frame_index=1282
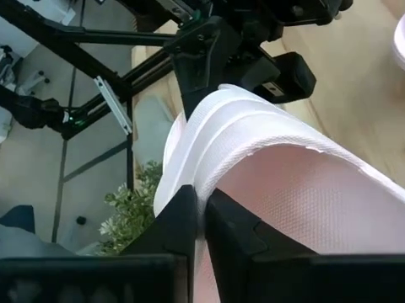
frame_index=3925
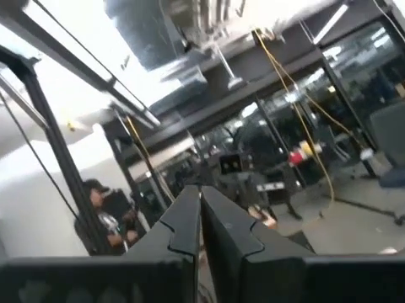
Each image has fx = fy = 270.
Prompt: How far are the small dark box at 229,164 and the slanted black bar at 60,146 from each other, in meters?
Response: 0.526 meters

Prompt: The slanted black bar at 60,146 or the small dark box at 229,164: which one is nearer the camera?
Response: The small dark box

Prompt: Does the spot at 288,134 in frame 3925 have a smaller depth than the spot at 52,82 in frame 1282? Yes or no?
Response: No

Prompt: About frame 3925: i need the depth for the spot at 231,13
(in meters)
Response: 3.477 meters

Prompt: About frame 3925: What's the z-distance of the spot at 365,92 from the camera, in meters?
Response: 4.371 meters

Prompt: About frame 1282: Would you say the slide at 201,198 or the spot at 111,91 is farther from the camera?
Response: The spot at 111,91

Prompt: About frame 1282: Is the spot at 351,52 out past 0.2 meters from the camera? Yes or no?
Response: Yes

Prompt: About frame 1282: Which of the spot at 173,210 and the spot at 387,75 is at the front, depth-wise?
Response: The spot at 173,210

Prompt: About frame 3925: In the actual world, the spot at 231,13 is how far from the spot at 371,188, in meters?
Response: 2.993 meters

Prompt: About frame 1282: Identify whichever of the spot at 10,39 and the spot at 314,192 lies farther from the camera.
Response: The spot at 10,39

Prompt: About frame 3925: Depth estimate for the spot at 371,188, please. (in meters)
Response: 3.910 meters

